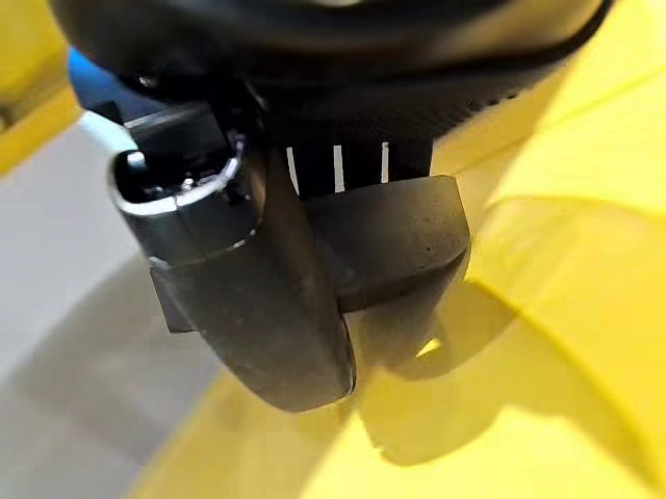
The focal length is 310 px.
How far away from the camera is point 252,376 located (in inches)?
3.01

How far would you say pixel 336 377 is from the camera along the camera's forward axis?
83 millimetres

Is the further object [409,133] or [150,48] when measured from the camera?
[409,133]

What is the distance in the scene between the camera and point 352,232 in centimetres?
7.8

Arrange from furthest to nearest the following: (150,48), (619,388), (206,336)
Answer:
1. (619,388)
2. (206,336)
3. (150,48)

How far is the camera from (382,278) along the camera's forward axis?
79mm

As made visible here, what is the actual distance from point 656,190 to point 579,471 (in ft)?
0.382

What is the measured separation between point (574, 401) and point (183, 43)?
5.42 inches

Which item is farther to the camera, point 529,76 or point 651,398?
point 651,398

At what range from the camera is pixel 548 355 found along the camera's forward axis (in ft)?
0.378

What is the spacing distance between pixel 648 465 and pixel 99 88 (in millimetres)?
148

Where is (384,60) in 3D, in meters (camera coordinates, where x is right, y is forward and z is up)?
(0.008, 0.049, 0.031)

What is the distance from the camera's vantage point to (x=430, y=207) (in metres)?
0.090

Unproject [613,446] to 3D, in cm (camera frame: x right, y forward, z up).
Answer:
(7.9, 8.6, -5.3)

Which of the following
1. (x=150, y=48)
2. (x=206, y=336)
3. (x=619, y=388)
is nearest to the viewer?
(x=150, y=48)

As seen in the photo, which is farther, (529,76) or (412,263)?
(412,263)

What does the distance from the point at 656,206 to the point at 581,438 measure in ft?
0.321

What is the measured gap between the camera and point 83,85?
5.4 cm

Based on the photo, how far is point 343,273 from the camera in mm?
76

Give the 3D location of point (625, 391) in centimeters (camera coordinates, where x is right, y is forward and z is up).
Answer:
(8.8, 9.3, -4.0)

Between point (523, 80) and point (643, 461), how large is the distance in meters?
0.100

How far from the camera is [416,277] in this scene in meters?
0.083

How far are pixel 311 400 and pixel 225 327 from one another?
38 millimetres
